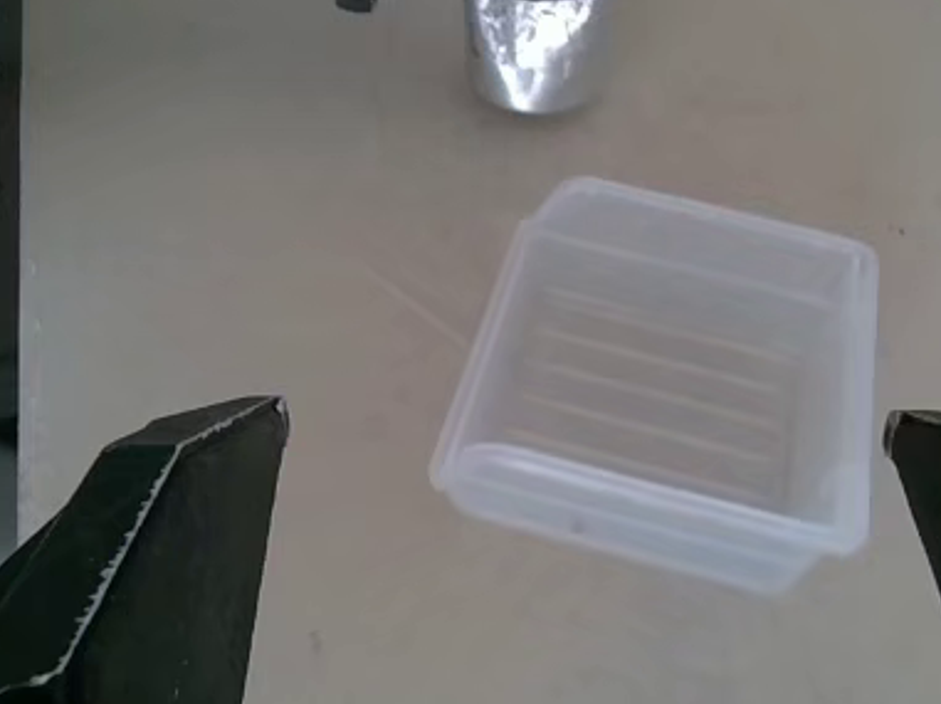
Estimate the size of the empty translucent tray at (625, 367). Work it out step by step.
True size ≈ 10.9 cm
Endpoints: (481, 328), (869, 434)
Size in the image = √((869 − 481)² + (434 − 328)²) = 402 px
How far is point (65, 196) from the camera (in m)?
0.321
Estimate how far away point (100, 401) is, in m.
0.278
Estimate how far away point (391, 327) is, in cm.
30.4
